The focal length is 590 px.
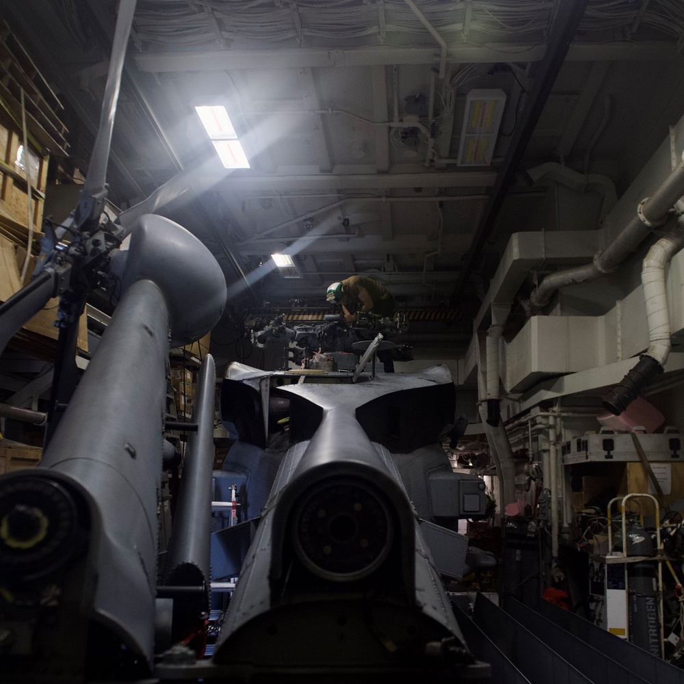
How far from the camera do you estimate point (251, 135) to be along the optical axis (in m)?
9.16

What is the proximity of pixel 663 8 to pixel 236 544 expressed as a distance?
23.3 feet

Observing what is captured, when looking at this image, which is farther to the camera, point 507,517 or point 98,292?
point 507,517

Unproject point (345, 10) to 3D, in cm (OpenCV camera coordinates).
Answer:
(4, -377, 667)

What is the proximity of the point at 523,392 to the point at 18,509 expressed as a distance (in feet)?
39.0

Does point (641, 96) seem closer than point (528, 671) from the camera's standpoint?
No

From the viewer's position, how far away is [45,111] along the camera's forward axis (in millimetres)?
6332

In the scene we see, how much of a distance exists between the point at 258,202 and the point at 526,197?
529cm

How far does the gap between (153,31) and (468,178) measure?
5.42 meters

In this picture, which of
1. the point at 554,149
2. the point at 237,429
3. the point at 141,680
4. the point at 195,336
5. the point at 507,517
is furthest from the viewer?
the point at 507,517

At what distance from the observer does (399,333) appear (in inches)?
246

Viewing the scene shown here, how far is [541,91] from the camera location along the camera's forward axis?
750cm

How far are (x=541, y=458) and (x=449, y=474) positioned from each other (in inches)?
306

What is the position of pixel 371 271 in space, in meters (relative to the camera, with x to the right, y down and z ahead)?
(0.78, -1.83, 15.30)

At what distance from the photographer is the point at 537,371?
398 inches

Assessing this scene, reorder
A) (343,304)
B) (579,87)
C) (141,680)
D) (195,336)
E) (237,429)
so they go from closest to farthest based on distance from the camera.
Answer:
(141,680) < (195,336) < (237,429) < (343,304) < (579,87)

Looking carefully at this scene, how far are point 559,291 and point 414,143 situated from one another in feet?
12.4

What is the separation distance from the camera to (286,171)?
10.5 metres

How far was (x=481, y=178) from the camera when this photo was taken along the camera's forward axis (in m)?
10.0

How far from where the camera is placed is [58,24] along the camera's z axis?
7.15 metres

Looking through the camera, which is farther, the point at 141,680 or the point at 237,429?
the point at 237,429

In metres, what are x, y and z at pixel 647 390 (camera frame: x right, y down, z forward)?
(4.74, 0.75, 9.09)

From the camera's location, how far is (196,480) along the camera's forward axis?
3.30m
